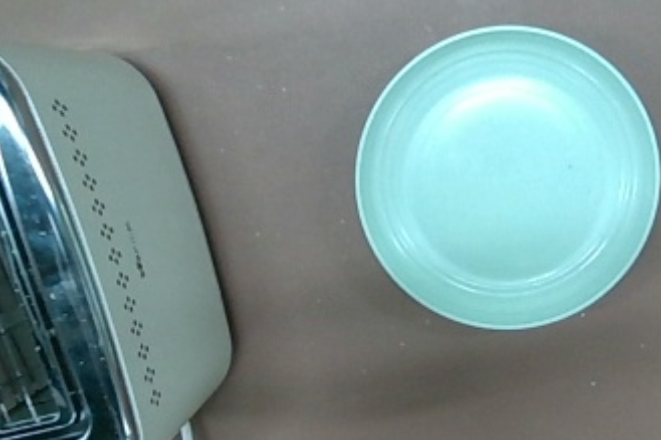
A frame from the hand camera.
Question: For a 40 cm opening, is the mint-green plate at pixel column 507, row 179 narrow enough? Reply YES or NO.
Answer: YES

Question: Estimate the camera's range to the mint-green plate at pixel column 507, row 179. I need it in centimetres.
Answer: 52.7 cm

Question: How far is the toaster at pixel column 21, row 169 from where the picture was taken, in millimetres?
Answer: 361 mm

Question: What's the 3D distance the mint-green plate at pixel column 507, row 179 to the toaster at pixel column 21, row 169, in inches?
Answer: 11.5 in

